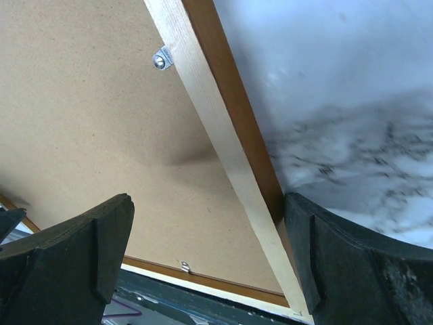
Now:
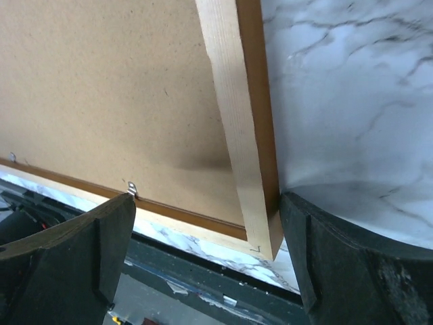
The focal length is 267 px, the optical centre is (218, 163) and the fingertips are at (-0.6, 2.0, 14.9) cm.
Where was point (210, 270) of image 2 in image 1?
[223, 304]
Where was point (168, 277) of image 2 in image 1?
[190, 311]
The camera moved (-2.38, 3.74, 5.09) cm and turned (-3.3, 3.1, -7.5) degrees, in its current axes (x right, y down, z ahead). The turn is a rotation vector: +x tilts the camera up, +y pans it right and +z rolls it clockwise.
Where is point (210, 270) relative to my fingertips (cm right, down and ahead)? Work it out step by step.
In image 1: (223, 304)
Lens distortion: small
Without the rotation = (223, 304) rotated by (3.3, -3.1, 7.5) degrees = (192, 284)
Parallax in x = 192 - 210 = -18 px
Pixels from centre = 192 - 218 = -26 px
Depth = (focal length * move right - pixels from centre * move ahead) / parallax = (267 * (-2.38) - (-26) * 5.09) / (-18) = (-635.46 - (-132.34)) / (-18) = -503.12 / (-18) = 28.0 cm
Right of the camera = (x - centre x) * depth / focal length = (210 - 218) * 28.0 / 267 = -0.8 cm
Down from the camera = (y - centre y) * depth / focal length = (270 - 163) * 28.0 / 267 = 11.2 cm
Offset = (right, down, depth) - fingertips = (-0.8, 11.2, 28.0) - (-0.6, 2.0, 14.9) = (-0.2, 9.2, 13.1) cm
Between the fingers? no
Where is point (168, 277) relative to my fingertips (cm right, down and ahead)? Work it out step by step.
In image 1: (190, 311)
Lens distortion: small, but the shift is too small to rely on once the turn is undone
Depth ~ 34.0 cm
Right of the camera = (x - centre x) * depth / focal length = (168 - 218) * 34.0 / 267 = -6.4 cm
Down from the camera = (y - centre y) * depth / focal length = (277 - 163) * 34.0 / 267 = 14.5 cm
Offset = (right, down, depth) - fingertips = (-6.4, 14.5, 34.0) - (-0.6, 2.0, 14.9) = (-5.8, 12.5, 19.1) cm
Between the fingers? no
